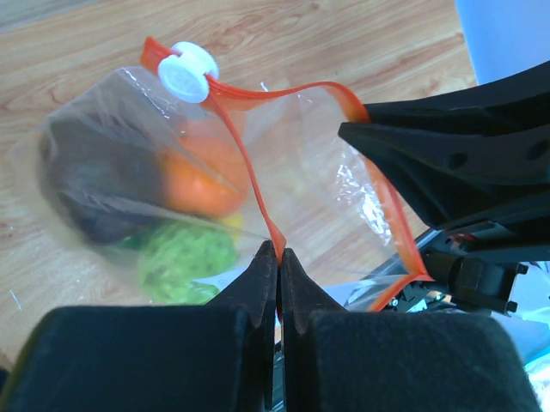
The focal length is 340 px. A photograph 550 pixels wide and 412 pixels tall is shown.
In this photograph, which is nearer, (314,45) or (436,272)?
(314,45)

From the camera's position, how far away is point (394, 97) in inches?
19.63

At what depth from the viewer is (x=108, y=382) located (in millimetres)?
30

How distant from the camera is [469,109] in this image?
144 mm

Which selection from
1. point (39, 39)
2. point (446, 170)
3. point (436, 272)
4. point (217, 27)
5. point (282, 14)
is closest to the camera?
point (446, 170)

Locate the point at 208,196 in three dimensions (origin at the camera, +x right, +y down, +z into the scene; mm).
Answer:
(-83, -15, 389)

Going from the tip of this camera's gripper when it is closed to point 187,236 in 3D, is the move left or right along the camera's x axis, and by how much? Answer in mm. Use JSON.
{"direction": "left", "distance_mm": 105}

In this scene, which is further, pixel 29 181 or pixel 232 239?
pixel 232 239

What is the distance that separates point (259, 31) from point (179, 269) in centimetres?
30.0

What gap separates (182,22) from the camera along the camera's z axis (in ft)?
1.205

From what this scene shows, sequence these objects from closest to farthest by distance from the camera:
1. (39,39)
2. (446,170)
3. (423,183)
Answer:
(446,170) → (423,183) → (39,39)

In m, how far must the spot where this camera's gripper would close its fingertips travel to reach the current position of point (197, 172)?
0.258

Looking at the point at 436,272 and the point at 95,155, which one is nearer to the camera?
the point at 95,155

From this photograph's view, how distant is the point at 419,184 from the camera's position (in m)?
0.174

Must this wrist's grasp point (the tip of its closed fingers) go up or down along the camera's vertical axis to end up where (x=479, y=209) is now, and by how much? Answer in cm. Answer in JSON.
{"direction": "up", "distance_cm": 1.8}

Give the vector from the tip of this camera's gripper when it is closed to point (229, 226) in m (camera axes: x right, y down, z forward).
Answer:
(-0.060, 0.002, 0.256)

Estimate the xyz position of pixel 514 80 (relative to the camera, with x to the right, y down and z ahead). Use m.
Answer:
(0.095, -0.052, 0.134)

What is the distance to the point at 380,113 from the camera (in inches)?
7.13

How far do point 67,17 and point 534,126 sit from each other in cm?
39.3

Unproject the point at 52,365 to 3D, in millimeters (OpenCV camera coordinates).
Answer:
(-21, 15, 31)

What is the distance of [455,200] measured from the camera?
165 mm

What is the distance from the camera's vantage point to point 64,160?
33.0 cm

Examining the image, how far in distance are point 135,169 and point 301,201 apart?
0.204m

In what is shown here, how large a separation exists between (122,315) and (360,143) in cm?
17.1

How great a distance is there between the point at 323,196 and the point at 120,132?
0.848 ft

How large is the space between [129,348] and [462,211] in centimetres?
16.4

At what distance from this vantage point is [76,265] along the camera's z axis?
34.1 cm
